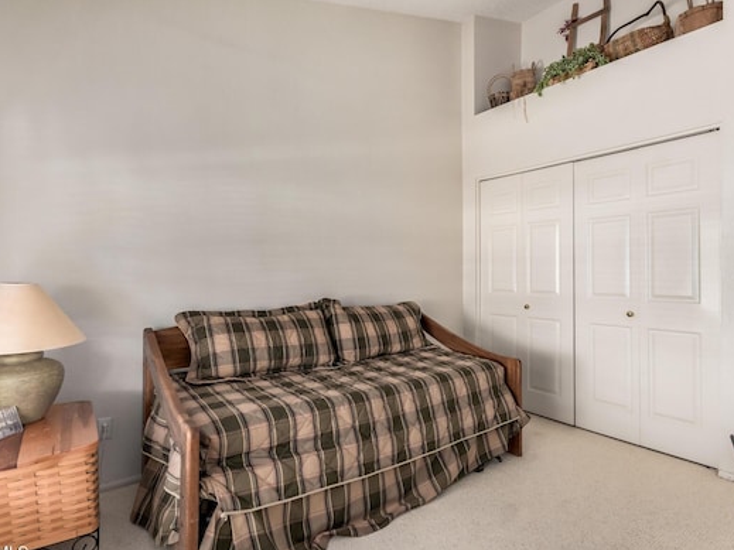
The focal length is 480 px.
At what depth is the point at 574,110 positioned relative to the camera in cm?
306

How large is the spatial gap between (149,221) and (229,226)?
17.1 inches

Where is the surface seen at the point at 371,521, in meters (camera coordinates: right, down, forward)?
(0.02, 1.06, 2.05)

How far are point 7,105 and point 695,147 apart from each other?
3.48 metres

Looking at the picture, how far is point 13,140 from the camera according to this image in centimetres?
231

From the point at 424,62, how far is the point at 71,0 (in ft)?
7.37

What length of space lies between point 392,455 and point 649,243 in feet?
6.36

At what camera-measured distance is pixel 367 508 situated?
2077 mm

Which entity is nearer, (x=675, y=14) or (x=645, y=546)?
(x=645, y=546)

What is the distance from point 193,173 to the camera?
8.95ft

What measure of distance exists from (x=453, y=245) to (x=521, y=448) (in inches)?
64.3

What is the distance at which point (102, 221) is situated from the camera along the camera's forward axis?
2486 millimetres

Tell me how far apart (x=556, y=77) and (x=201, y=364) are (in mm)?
2834

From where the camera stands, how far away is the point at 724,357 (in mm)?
2369

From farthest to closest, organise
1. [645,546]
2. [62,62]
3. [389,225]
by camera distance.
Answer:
[389,225] > [62,62] > [645,546]

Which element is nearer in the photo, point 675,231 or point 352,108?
point 675,231

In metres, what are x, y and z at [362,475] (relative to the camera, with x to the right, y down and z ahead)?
(-0.02, 0.86, 2.03)

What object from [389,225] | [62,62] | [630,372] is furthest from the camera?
[389,225]

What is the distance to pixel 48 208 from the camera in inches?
93.5

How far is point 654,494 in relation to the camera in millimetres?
2251

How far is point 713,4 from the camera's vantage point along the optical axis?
246cm

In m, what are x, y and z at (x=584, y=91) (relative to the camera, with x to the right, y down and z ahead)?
(1.39, -1.17, 3.01)

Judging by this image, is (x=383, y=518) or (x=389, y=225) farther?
(x=389, y=225)
